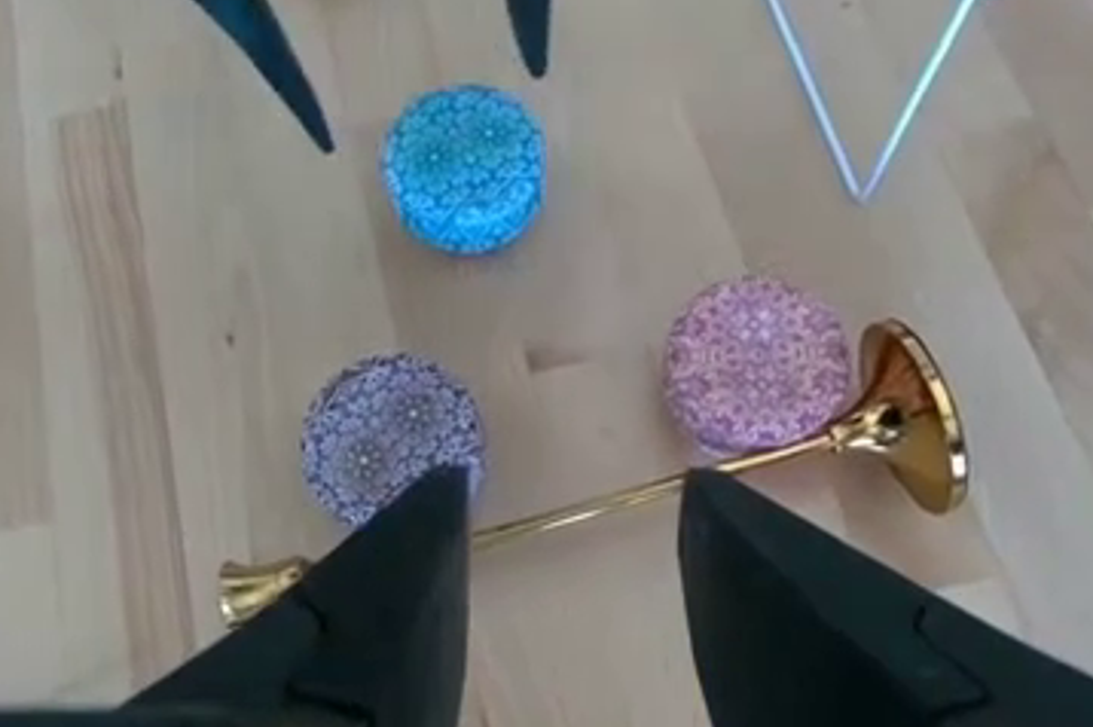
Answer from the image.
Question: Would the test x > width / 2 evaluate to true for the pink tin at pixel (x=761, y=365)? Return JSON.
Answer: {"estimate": "yes"}

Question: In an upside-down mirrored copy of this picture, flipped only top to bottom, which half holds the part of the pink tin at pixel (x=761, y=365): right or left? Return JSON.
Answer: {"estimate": "right"}

